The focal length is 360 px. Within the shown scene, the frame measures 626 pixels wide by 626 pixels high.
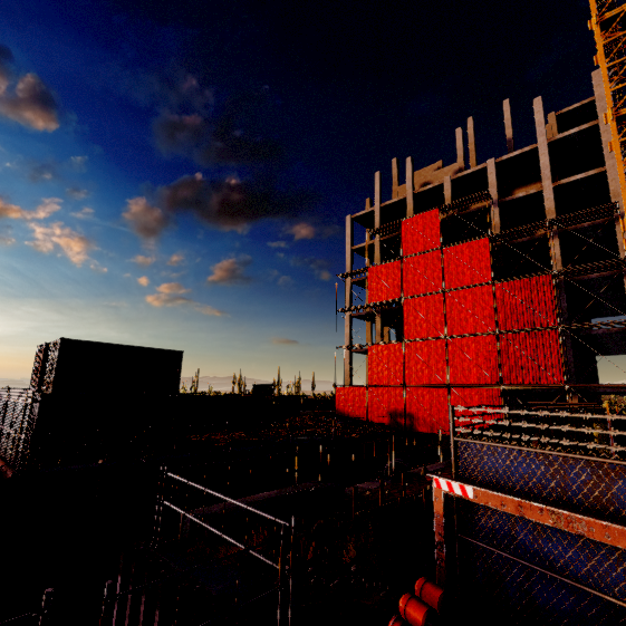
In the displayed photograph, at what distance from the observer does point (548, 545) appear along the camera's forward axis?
3.47m

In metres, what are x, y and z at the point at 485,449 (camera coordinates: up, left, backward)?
(-1.62, -2.08, -4.17)

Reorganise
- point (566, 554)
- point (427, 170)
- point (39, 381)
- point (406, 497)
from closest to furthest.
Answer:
1. point (566, 554)
2. point (406, 497)
3. point (39, 381)
4. point (427, 170)

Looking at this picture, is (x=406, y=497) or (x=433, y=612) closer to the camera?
(x=433, y=612)

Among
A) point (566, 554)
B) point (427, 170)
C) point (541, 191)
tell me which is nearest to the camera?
point (566, 554)

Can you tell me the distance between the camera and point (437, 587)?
3.95 metres

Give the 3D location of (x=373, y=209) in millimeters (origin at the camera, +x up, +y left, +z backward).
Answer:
(11745, -6986, -40471)

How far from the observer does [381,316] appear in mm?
36878

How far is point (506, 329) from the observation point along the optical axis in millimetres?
28220

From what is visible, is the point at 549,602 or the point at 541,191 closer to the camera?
the point at 549,602

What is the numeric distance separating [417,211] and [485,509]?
40268 millimetres

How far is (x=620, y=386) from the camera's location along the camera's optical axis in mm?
21304

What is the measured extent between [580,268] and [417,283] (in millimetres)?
12066

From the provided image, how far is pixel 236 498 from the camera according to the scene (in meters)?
17.2

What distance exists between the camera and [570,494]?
3333 mm

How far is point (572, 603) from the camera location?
10.5 feet

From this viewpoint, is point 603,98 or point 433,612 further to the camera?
point 603,98

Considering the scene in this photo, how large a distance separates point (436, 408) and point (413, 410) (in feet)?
6.98

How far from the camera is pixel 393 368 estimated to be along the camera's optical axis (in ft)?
106

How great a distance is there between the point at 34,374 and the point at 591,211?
1455 inches

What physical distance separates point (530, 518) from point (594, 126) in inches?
1374

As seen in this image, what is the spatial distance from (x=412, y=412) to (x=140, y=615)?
27506 mm

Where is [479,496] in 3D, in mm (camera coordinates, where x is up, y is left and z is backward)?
(-1999, -1831, -3818)
